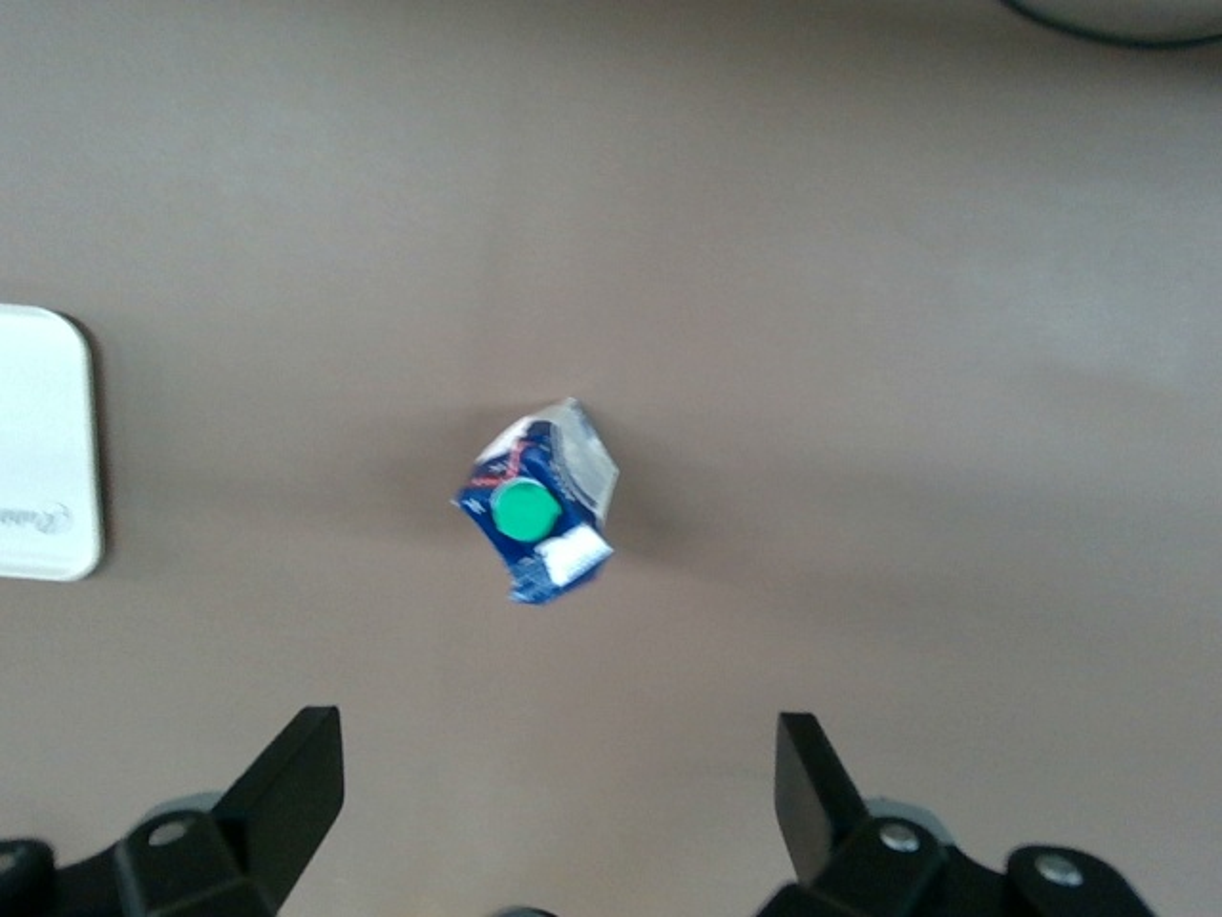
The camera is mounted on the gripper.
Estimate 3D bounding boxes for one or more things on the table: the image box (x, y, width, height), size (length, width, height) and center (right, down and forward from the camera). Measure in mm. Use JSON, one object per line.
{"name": "blue drink carton", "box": [453, 399, 166, 205], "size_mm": [90, 72, 186], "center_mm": [-41, 14, 500]}

